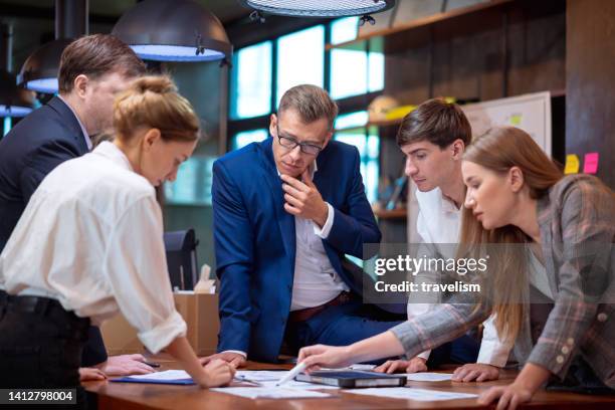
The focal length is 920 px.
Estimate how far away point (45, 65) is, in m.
4.469
